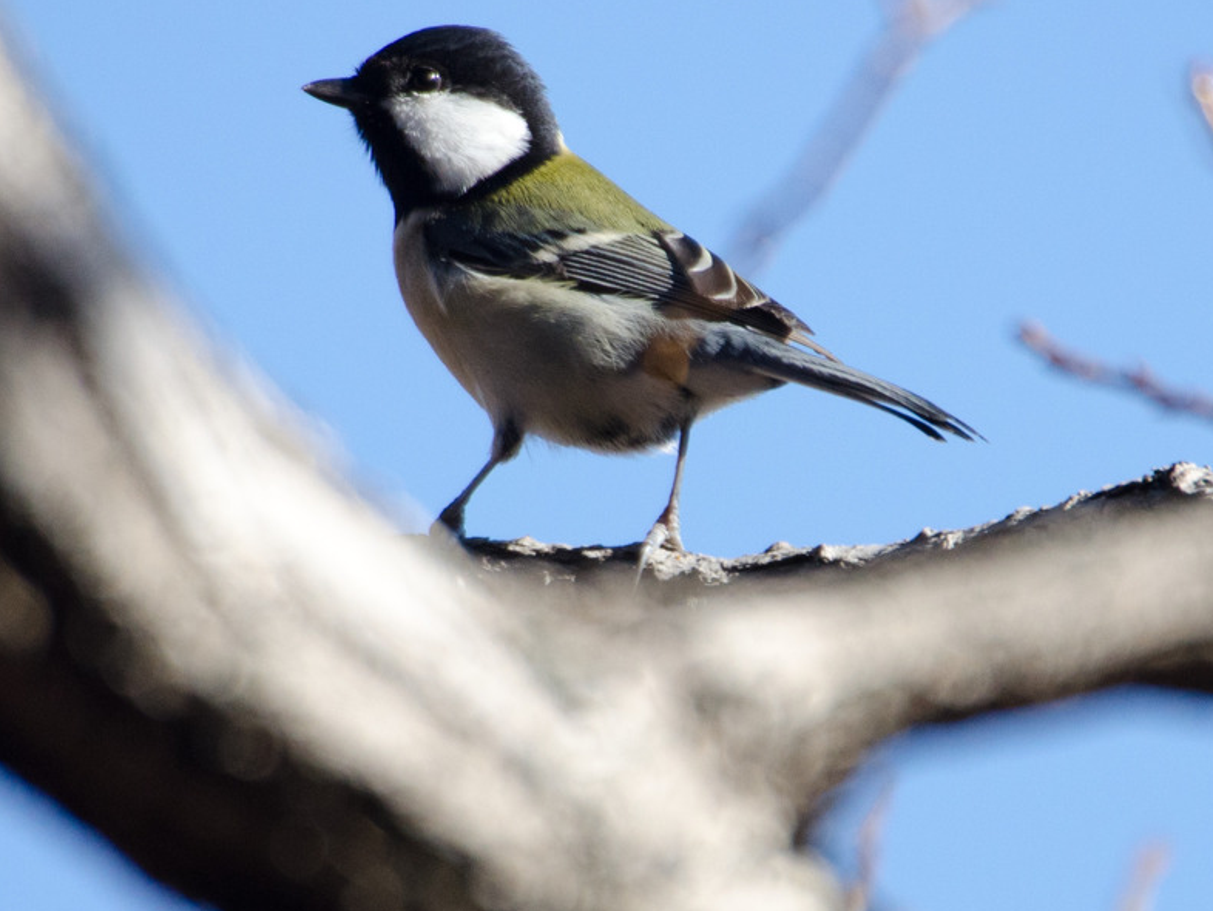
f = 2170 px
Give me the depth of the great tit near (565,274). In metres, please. I'd estimate 0.386 m.
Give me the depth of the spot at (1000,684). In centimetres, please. It's 21.0 cm away.
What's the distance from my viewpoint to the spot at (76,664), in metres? The depth is 0.181 m.
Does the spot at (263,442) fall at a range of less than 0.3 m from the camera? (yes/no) yes
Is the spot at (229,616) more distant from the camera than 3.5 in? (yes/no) yes
